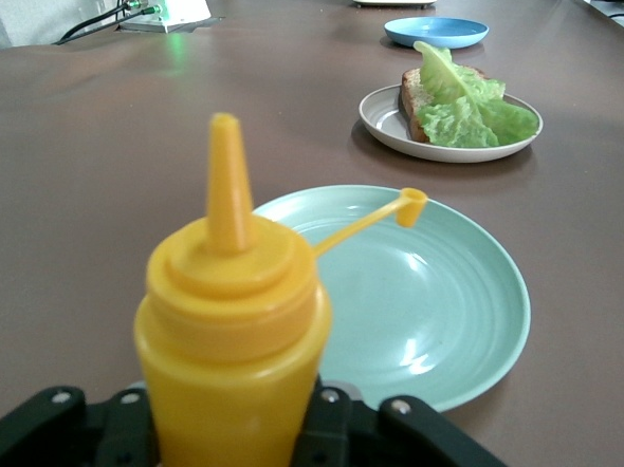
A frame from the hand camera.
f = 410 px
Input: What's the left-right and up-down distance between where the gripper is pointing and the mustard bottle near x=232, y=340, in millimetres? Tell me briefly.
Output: Adjust 2 mm to the left and 41 mm up.
